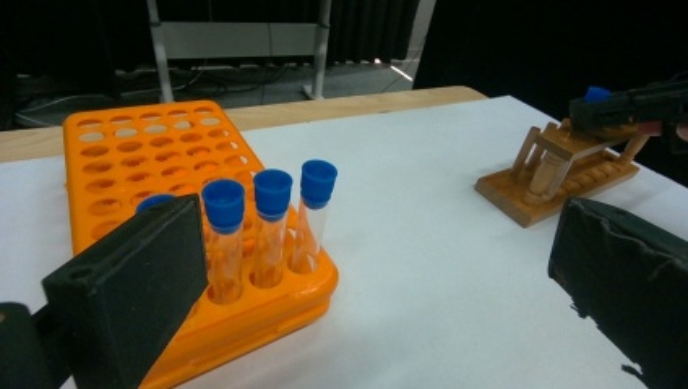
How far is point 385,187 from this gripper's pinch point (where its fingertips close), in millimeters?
245

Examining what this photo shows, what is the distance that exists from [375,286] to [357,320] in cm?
3.2

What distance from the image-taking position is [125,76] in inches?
72.98

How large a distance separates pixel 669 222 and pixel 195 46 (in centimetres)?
167.2

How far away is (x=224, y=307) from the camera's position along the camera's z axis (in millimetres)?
175

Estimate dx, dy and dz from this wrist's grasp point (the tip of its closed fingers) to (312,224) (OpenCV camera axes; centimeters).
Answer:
(-2.6, 0.7, 6.5)

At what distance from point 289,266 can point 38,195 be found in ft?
0.76

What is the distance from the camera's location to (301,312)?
20.2 centimetres

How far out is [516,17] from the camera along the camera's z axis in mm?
1174

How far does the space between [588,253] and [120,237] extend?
9.4cm

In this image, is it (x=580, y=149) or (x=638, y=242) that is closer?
(x=638, y=242)

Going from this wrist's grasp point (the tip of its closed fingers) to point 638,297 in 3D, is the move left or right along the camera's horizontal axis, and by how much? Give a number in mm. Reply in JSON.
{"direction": "right", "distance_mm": 44}

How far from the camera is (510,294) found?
0.27 m

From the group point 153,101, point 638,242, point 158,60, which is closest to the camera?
point 638,242

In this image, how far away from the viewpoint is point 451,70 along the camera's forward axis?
4.812 ft

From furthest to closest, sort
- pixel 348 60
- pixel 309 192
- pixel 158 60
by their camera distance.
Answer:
1. pixel 348 60
2. pixel 158 60
3. pixel 309 192

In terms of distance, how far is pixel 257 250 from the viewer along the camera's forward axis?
0.17 metres

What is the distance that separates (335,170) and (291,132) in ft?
0.88

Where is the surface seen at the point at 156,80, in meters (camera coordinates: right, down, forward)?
(-1.014, -0.624, 1.894)

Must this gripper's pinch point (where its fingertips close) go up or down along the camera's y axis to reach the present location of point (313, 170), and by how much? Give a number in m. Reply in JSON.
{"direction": "up", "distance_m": 0.019}

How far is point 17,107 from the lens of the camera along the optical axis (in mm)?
1470

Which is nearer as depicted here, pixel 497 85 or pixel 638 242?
pixel 638 242

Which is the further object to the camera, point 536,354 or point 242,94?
point 242,94

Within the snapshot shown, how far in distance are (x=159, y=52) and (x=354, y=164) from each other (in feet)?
4.65

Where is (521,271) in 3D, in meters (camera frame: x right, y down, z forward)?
(0.148, 0.063, 0.292)

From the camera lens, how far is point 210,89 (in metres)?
1.85

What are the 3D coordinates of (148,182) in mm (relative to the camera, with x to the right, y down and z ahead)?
(-134, -9, 241)
